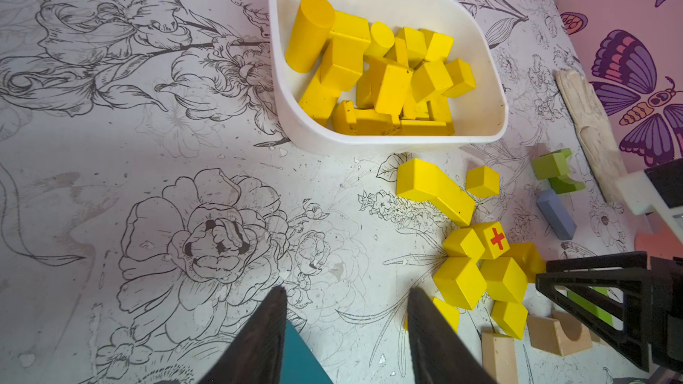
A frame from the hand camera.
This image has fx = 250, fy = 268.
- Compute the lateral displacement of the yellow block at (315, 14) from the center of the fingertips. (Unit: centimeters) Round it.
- From here, 3 centimeters to the left.
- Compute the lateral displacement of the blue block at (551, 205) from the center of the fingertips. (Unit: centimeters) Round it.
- From here, 27 centimeters to the right.
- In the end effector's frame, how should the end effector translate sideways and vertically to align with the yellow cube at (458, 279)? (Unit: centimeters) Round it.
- Go 10 centimeters to the right and 10 centimeters down.
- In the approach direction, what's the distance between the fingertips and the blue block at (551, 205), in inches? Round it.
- Approx. 8 inches.
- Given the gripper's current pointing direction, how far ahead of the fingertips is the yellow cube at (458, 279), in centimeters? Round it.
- Approx. 9 centimeters.
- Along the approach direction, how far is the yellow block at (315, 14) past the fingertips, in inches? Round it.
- Roughly 6 inches.
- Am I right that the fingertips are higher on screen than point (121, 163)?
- No.
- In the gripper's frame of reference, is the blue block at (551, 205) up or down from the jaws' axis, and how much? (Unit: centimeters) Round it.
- The TCP, moving up or down in the end effector's frame to center on the blue block at (551, 205), needs to go 12 centimeters down.
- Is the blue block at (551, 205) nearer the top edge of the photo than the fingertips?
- Yes.
